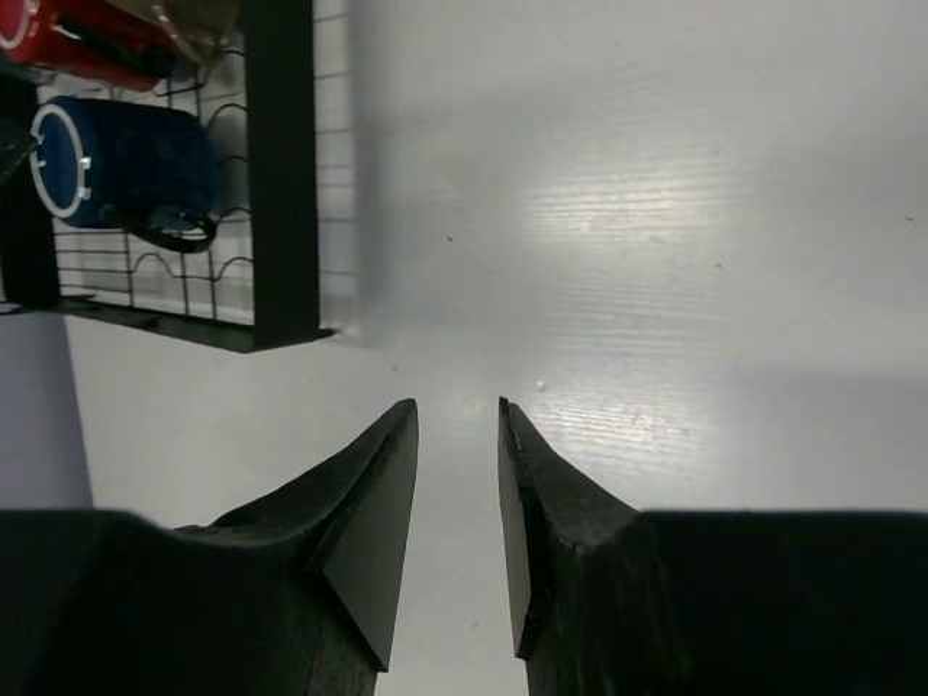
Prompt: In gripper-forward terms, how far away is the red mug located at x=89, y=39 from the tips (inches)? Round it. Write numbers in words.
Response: twelve inches

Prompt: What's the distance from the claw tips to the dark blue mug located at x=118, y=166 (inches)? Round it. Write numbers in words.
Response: thirteen inches

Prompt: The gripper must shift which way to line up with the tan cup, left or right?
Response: left

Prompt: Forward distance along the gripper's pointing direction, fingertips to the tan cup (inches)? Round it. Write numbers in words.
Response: twelve inches

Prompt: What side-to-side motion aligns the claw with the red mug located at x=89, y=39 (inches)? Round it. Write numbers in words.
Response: left: ten inches

